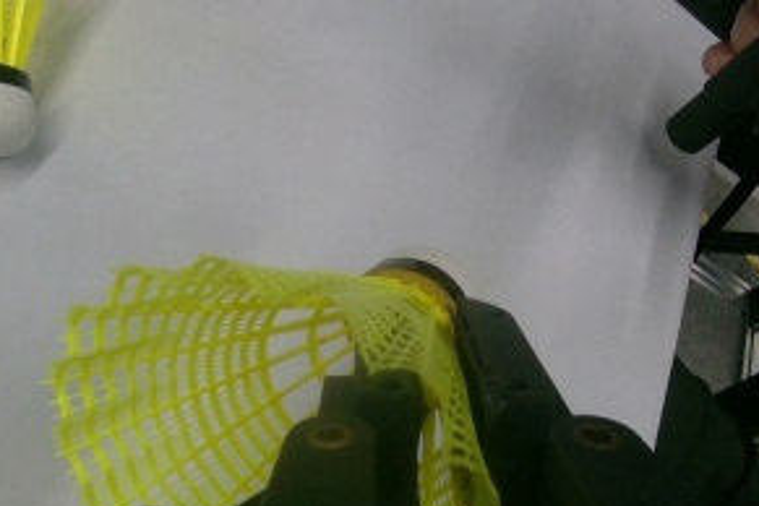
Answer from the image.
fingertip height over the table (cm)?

I'd estimate 9.3 cm.

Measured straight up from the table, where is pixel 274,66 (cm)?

It's 0.0 cm up.

